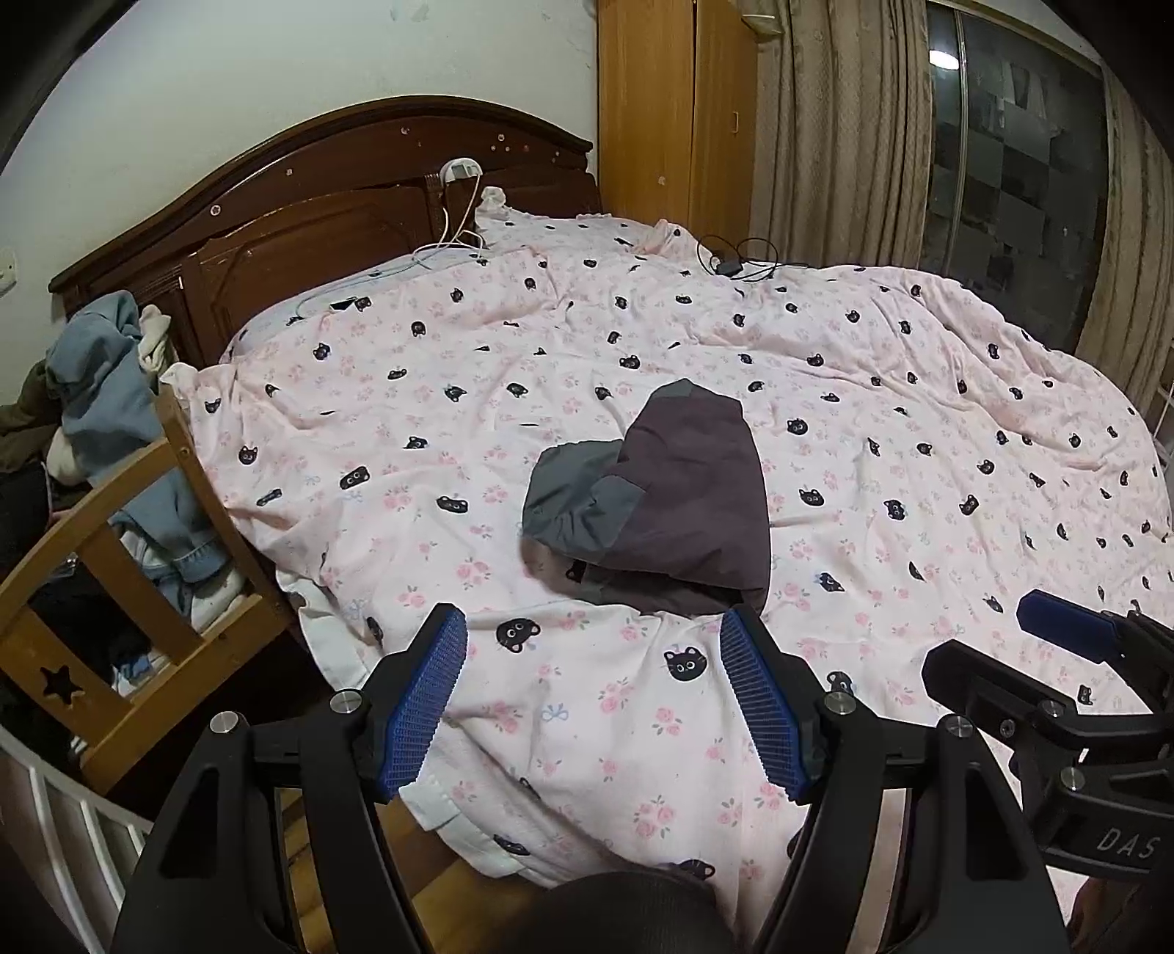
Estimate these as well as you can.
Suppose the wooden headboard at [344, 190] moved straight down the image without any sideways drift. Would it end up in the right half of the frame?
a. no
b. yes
a
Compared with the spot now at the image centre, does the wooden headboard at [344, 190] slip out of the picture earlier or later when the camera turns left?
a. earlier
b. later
b
